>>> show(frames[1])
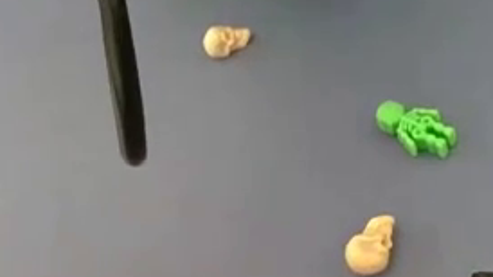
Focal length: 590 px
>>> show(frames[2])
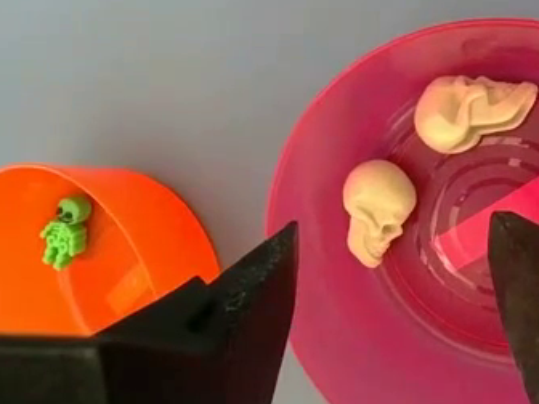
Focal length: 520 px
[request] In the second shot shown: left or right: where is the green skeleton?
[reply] left
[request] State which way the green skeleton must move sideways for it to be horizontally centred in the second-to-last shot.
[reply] left
